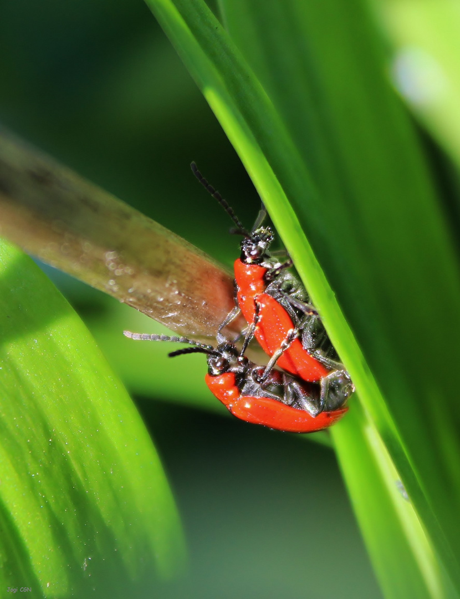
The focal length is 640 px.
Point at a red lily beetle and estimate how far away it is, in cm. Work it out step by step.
Location: (277, 304)
Edge pixels: (193, 162), (326, 394)
Span in pixels = √((326 − 193)² + (394 − 162)²) = 267 px
True span ≈ 1.4 cm
Distance = focal length × true span / span in pixels = 640 × 1.4 / 267 = 3.4 cm
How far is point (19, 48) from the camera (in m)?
0.04
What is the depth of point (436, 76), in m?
0.03
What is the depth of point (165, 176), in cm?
3.9
